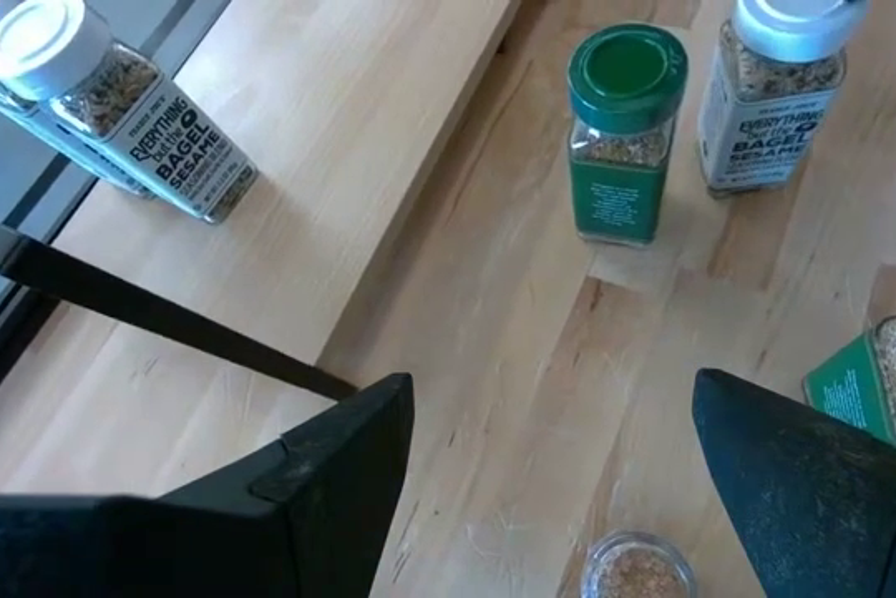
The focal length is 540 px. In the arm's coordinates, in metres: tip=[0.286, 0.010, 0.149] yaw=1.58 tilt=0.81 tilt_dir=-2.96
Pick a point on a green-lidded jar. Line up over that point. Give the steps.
Green-lidded jar: at (623, 135)
Where the gripper would land: (581, 487)
Offset right in the image ≈ 0.028 m
Offset up in the image ≈ 0.115 m
Image right, in the arm's axes = (cos(yaw), sin(yaw)) = (cos(1.58), sin(1.58)) = (-0.009, 1.000)
Image up, in the arm's axes = (-sin(yaw), cos(yaw)) = (-1.000, -0.009)
Move = offset right · image right + offset up · image up = 0.028 · (-0.009, 1.000) + 0.115 · (-1.000, -0.009) = (-0.115, 0.027) m
New position = tip + move = (0.286, 0.010) + (-0.115, 0.027) = (0.171, 0.037) m
Length of the move = √((-0.115)² + 0.027²) = 0.118 m
Lined up before the move (within 0.02 m)? 0.118 ≥ 0.02, so no
